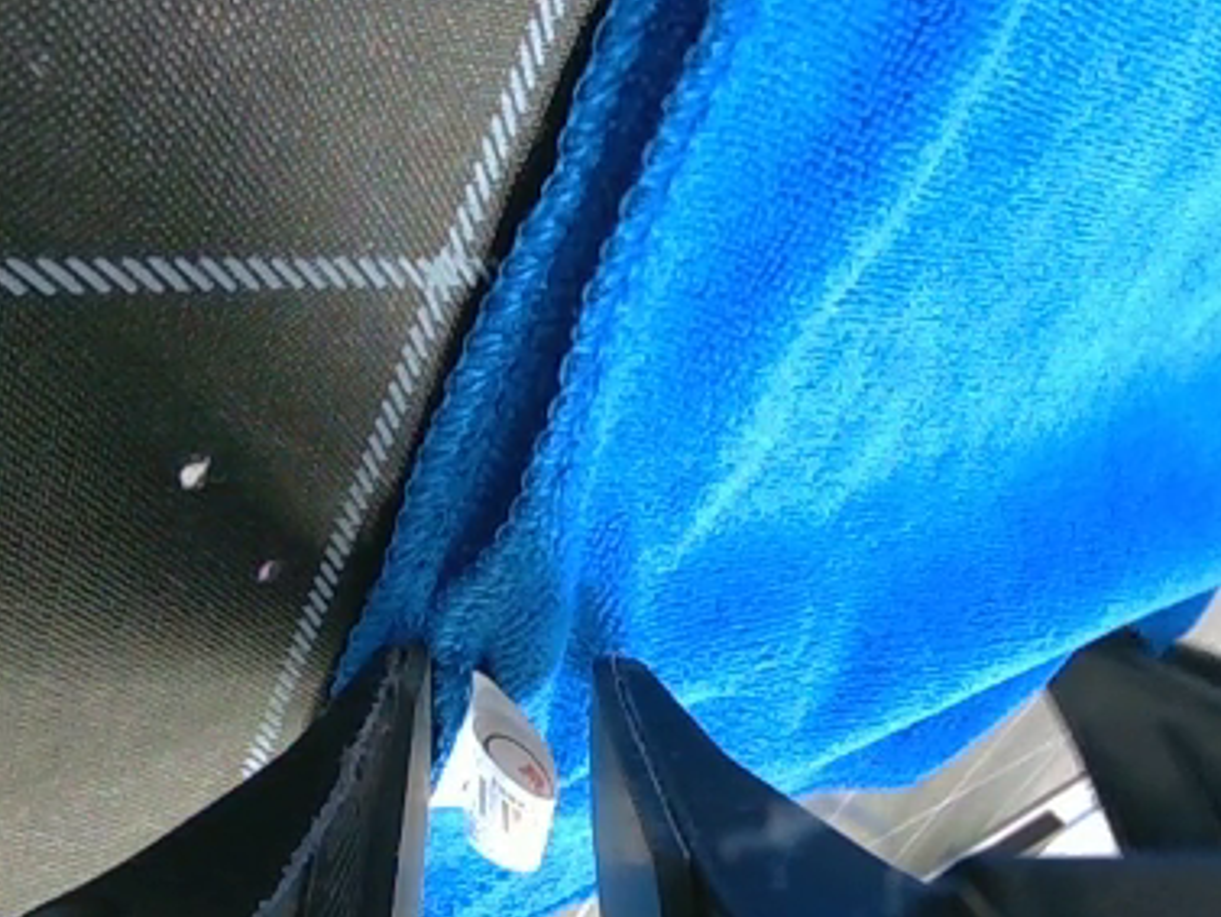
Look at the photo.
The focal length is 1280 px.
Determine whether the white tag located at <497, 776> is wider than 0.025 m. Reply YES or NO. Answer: NO
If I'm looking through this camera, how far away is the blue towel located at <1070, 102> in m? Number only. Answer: 0.15
